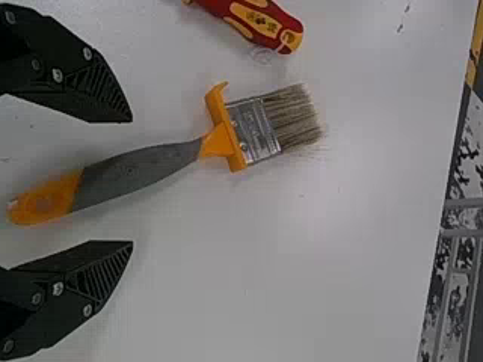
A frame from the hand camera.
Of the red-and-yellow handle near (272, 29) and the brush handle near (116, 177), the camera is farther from the red-and-yellow handle.
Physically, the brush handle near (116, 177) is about 11.2 centimetres in length.
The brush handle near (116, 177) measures 2.3 centimetres across.
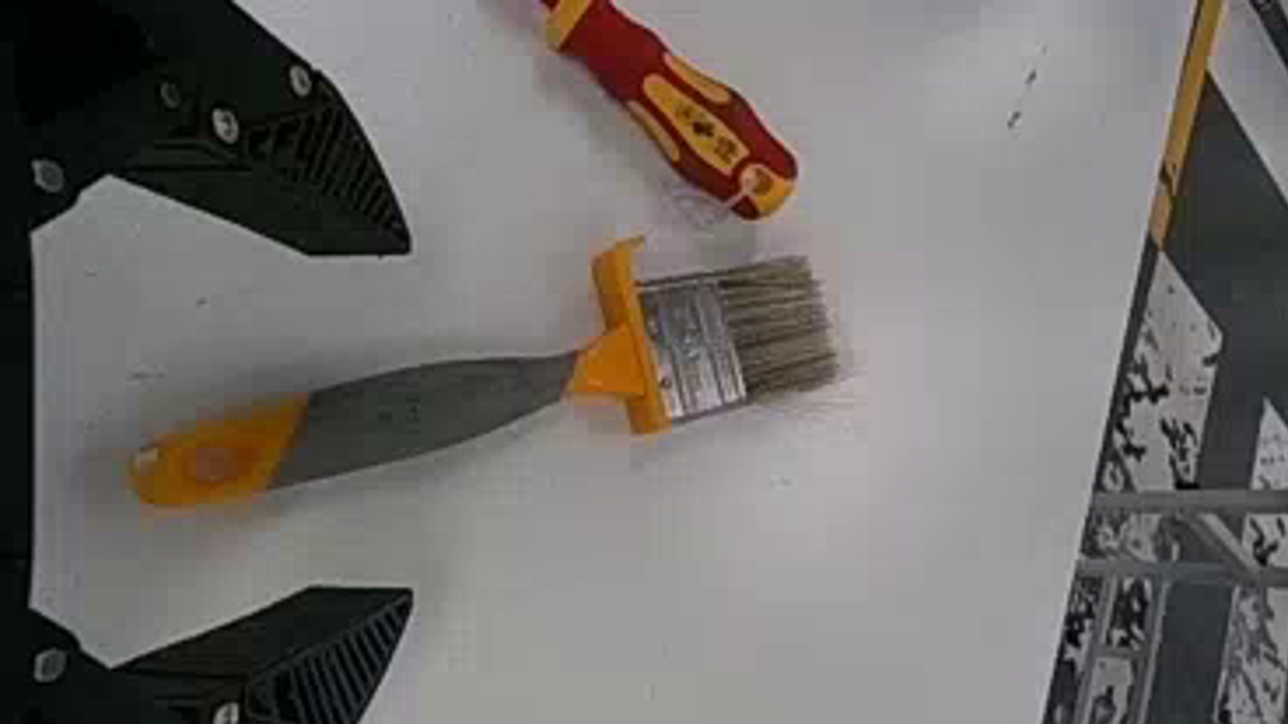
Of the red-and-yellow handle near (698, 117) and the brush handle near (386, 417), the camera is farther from the red-and-yellow handle.
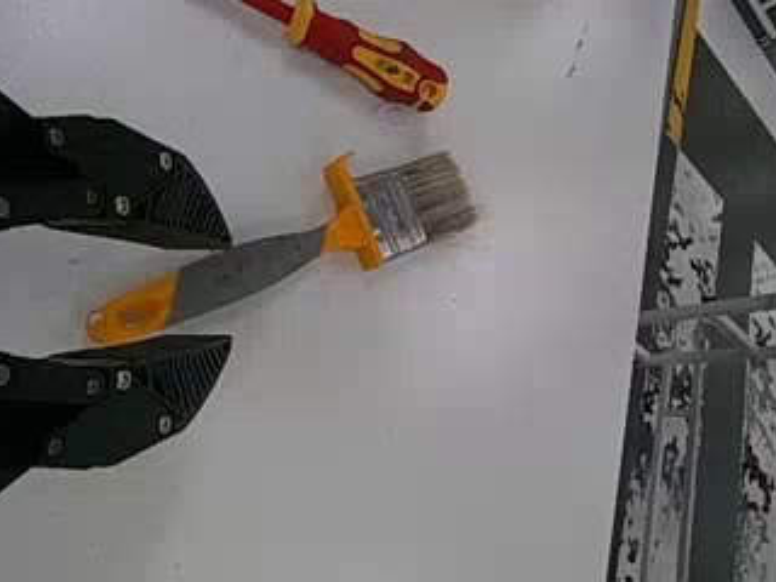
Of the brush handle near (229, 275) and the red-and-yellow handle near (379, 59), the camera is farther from the red-and-yellow handle.
